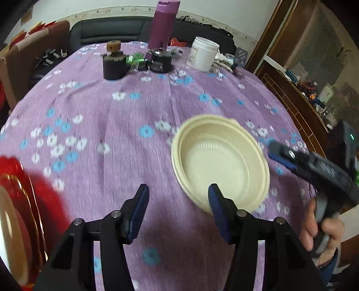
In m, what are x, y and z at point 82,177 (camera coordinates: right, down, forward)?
(-0.126, 0.035, 0.145)

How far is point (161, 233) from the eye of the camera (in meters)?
0.138

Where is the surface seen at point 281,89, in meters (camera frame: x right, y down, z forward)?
(0.863, -0.519, 0.834)

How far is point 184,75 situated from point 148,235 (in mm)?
346

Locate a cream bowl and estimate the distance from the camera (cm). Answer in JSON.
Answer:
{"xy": [221, 161], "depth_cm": 20.5}

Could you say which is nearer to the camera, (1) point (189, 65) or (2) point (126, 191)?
(2) point (126, 191)

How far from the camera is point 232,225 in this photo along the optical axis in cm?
6.9

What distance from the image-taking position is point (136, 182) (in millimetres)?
165

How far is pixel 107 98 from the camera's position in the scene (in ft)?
0.746

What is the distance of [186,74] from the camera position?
0.315 m

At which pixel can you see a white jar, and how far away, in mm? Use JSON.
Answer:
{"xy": [204, 56], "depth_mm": 347}

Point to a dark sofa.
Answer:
(111, 33)

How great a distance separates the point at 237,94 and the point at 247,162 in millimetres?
260

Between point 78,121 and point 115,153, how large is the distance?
98 millimetres

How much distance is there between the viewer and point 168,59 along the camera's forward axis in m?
0.299

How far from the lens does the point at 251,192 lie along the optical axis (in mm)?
171

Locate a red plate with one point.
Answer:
(32, 220)

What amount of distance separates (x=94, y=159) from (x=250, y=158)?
233mm

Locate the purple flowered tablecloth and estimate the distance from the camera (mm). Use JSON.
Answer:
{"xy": [134, 134], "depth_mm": 202}

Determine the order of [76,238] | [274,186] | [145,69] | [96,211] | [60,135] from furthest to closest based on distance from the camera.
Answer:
[145,69] → [274,186] → [60,135] → [96,211] → [76,238]

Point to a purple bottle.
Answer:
(163, 24)

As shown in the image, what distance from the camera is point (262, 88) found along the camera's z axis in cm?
45.3
